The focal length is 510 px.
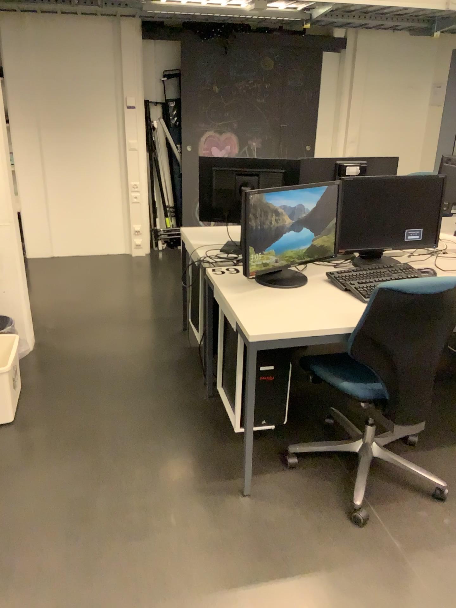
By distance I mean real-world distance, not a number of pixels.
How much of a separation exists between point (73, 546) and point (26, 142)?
3947 mm

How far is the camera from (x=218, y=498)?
2045 millimetres

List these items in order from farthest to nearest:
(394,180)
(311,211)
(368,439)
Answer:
(394,180)
(311,211)
(368,439)

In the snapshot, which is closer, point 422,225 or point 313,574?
point 313,574

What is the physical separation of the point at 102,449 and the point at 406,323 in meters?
1.45

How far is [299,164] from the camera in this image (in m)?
2.68

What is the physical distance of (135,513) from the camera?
6.44 feet

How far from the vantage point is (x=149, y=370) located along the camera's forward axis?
301cm

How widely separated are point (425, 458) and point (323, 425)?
1.61 feet

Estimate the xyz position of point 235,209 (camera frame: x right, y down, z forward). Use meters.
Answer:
(0.05, -0.49, 2.84)

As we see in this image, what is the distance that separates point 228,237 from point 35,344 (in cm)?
143

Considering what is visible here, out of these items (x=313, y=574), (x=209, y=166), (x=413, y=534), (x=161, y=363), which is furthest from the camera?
(x=161, y=363)

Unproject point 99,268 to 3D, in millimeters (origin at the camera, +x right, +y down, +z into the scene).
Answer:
(-1204, -274, 4801)

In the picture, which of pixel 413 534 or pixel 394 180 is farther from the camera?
pixel 394 180

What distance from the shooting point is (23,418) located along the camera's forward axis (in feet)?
8.24

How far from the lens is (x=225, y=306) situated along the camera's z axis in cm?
209

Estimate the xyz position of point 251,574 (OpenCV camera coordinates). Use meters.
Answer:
(0.08, 0.94, 1.72)

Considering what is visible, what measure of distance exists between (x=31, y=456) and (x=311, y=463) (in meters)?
1.25

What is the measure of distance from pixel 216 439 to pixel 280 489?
426 mm

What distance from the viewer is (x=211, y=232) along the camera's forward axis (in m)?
3.08

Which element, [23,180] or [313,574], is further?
[23,180]

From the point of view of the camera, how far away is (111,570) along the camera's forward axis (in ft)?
5.66

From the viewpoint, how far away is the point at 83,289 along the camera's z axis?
4.25 m
